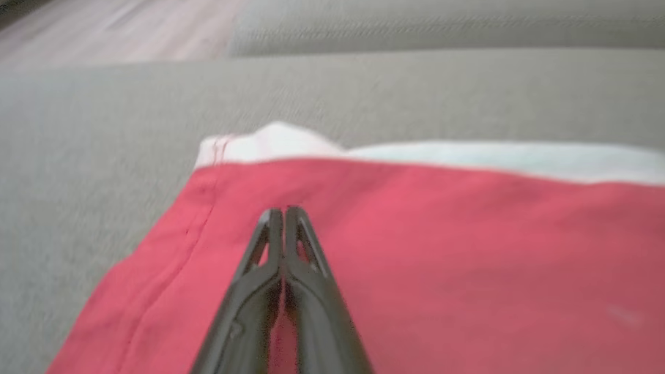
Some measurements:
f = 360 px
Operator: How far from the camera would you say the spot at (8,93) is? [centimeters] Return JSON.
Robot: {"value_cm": 29.5}
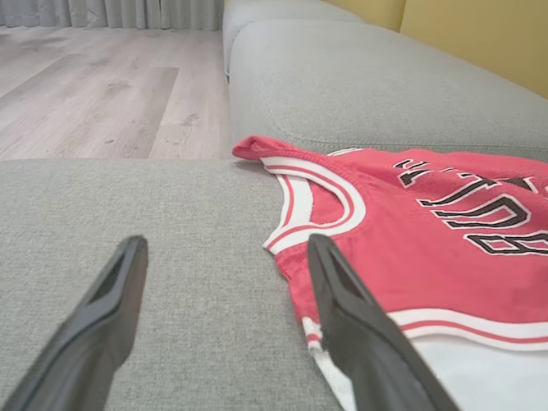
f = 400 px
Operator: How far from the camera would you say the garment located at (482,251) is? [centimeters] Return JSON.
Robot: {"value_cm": 27.1}
